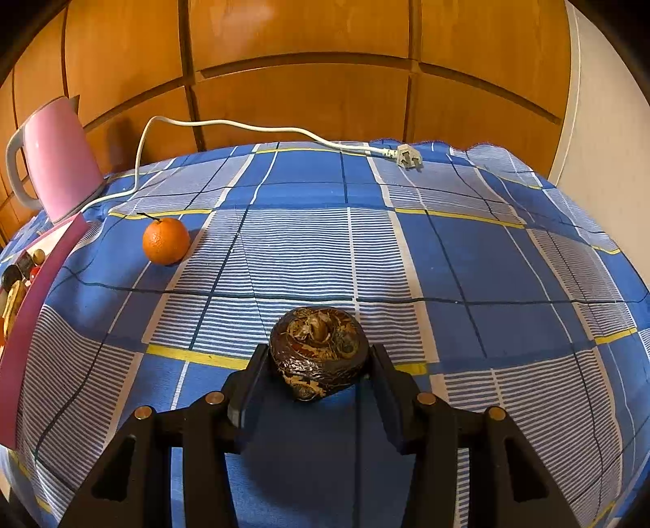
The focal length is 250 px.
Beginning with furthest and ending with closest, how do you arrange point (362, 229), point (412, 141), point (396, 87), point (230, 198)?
point (412, 141)
point (396, 87)
point (230, 198)
point (362, 229)

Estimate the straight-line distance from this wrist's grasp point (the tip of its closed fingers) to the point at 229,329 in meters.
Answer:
0.06

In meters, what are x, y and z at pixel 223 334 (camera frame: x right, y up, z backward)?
(-0.056, -0.029, -0.135)

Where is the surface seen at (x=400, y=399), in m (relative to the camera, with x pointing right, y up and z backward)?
(0.028, -0.040, -0.076)

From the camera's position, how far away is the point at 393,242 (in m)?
0.19

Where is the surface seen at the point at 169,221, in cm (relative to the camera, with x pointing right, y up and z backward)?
(-11.8, 4.9, -16.6)

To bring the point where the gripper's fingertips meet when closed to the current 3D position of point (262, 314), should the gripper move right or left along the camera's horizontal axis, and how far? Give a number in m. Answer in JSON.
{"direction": "left", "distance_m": 0.035}

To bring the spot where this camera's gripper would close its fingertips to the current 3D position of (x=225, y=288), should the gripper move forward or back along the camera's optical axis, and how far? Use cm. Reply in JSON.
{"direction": "forward", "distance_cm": 3.1}

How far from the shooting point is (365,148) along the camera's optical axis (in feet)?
1.02

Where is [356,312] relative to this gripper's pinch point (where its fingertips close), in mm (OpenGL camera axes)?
(20, 20, -16)

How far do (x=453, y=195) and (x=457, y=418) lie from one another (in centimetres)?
25.6

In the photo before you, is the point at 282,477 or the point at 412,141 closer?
the point at 282,477

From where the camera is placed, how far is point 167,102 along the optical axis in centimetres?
30.8

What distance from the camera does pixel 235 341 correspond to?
132 millimetres

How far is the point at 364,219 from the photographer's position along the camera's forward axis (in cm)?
21.0

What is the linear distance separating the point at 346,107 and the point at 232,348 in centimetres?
40.1

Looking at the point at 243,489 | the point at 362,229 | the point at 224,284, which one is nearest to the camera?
the point at 243,489

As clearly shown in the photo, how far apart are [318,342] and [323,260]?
83mm

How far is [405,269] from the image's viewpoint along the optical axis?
0.552 feet

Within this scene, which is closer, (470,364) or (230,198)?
(470,364)

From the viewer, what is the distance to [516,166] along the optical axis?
12.97 inches

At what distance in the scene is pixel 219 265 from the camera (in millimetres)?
176

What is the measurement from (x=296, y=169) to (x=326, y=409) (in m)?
0.27

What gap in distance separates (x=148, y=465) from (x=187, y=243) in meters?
0.17

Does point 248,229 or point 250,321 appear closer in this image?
point 250,321

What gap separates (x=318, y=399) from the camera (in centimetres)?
10.2

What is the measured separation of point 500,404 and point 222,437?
0.435ft
